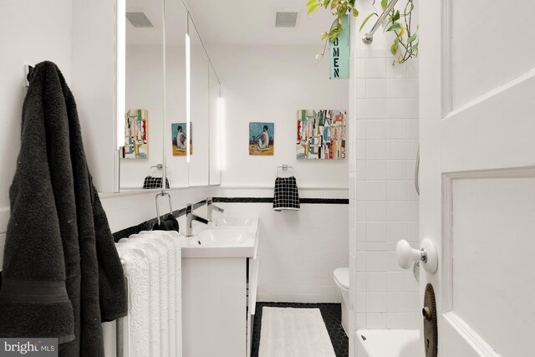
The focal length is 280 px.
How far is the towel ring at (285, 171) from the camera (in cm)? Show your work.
Edges: (276, 170), (293, 170)
Actual span: about 17.5 cm
Span in the image = 293 - 276 = 17 px
Distance from the camera = focal length * actual span / span in the image = 280 * 17.5 / 17 = 288.2 cm
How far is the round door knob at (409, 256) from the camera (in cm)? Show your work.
Edges: (404, 239), (404, 269)
Actual span: about 6.6 cm
Span in the image = 269 - 239 = 30 px
Distance from the camera = focal length * actual span / span in the image = 280 * 6.6 / 30 = 61.6 cm
